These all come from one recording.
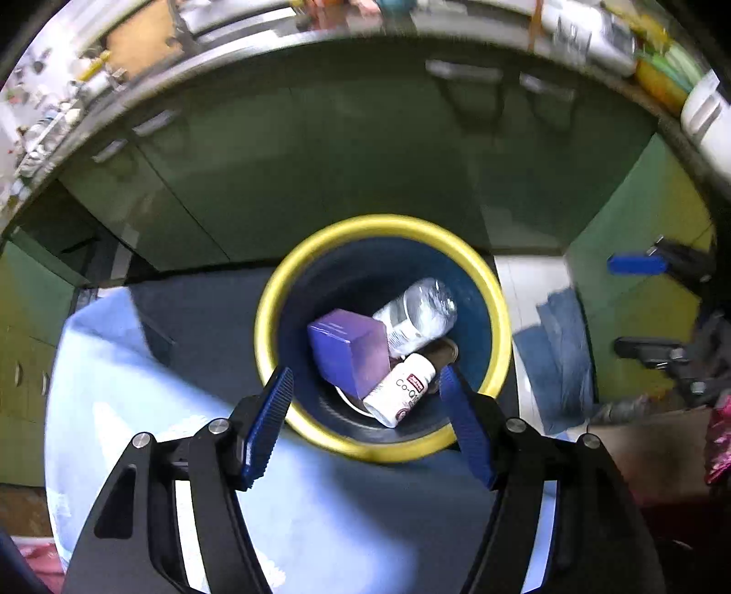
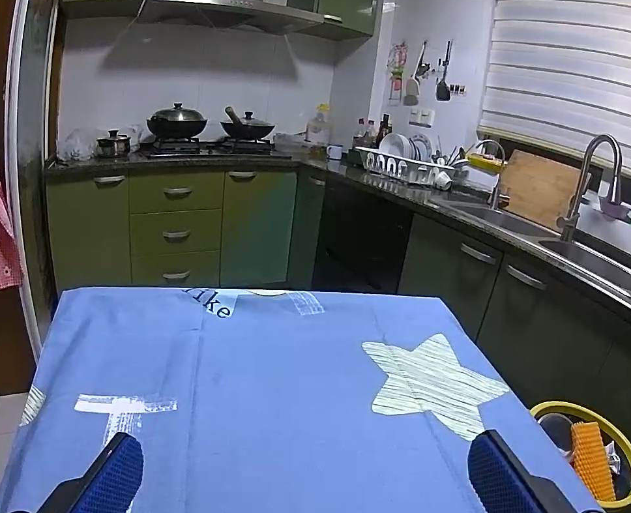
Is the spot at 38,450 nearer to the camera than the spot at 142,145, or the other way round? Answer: Of the spot at 142,145 and the spot at 38,450, the lower depth value goes to the spot at 38,450.
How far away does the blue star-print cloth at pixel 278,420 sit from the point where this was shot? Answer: The image puts the blue star-print cloth at pixel 278,420 at a depth of 39 centimetres.
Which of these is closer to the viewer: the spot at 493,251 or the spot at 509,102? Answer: Comparing the spot at 493,251 with the spot at 509,102, the nearer to the camera is the spot at 493,251.
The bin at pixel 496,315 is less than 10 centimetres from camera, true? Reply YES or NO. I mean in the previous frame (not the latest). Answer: NO
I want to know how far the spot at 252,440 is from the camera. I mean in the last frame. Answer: The spot at 252,440 has a depth from the camera of 35 centimetres.
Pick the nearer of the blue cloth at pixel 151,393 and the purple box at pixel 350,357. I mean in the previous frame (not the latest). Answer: Of the two, the blue cloth at pixel 151,393 and the purple box at pixel 350,357, the one nearest the camera is the blue cloth.
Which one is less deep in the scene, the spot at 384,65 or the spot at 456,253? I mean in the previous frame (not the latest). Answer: Weighing the spot at 384,65 against the spot at 456,253 for camera distance, the nearer is the spot at 456,253.
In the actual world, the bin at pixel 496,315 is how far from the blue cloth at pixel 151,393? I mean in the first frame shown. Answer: The actual distance between the bin at pixel 496,315 and the blue cloth at pixel 151,393 is close to 31 centimetres.
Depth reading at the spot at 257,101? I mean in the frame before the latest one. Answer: From where the picture was taken, the spot at 257,101 is about 40 centimetres away.
